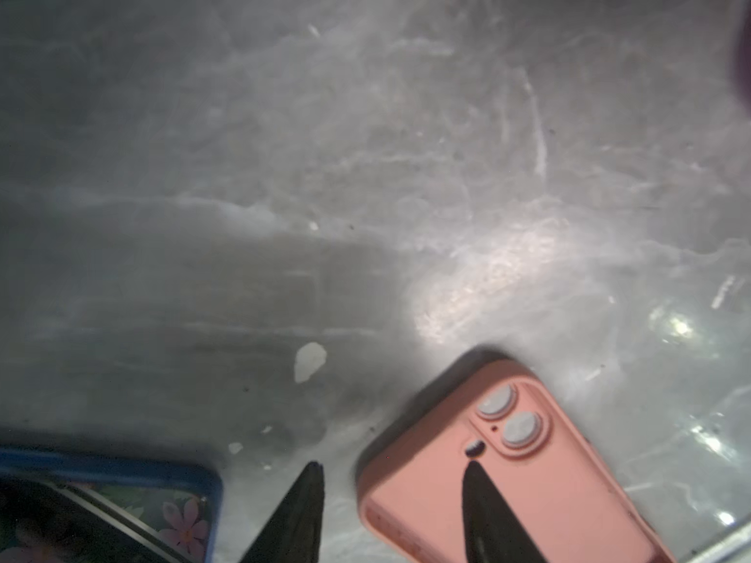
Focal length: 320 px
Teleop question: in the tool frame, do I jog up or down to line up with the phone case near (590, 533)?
down
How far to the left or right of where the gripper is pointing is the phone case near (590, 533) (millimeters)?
right 87
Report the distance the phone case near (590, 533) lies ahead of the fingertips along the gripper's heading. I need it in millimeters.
22
